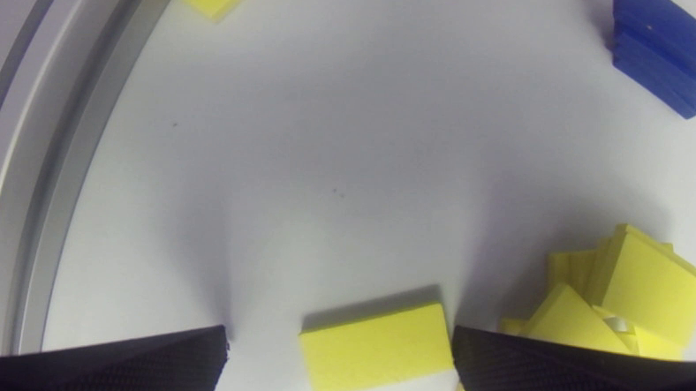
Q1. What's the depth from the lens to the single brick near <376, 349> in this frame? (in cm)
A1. 11.2 cm

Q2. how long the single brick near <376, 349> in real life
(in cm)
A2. 4.2 cm

